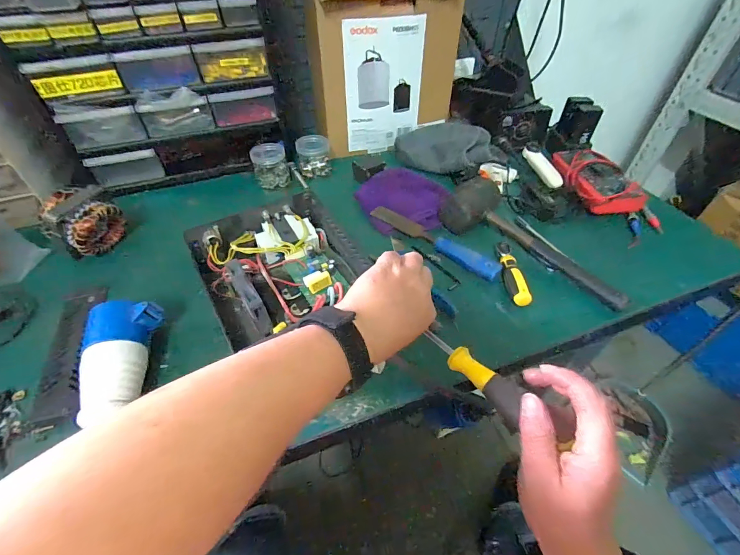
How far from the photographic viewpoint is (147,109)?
1.945 feet

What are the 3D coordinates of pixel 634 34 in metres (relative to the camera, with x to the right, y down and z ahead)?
(1.011, -0.929, 1.341)

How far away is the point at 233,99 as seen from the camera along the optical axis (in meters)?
0.635

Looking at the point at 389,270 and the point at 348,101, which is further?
the point at 348,101

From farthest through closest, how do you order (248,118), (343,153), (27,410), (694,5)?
(694,5)
(343,153)
(248,118)
(27,410)

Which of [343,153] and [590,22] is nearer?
[343,153]

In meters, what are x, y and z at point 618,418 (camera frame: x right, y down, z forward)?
(0.827, 0.468, 1.166)

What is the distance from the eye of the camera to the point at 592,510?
0.223 metres

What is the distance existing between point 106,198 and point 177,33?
278 mm

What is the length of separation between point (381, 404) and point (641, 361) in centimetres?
145.5

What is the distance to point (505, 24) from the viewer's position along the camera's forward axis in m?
0.866

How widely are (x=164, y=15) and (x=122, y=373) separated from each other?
51.6cm

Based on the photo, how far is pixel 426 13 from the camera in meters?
0.602

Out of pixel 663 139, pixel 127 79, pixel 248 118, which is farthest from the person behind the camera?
pixel 663 139

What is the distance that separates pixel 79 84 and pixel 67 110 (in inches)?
1.82

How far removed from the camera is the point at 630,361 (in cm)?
141.1

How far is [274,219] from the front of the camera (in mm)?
483

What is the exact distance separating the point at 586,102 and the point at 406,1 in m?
0.395

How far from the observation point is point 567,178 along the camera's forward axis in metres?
0.646

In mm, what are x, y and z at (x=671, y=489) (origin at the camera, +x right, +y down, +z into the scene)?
(878, 620, 1023)

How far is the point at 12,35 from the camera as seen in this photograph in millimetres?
468

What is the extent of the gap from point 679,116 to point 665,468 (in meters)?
1.166

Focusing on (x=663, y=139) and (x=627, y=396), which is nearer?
(x=627, y=396)
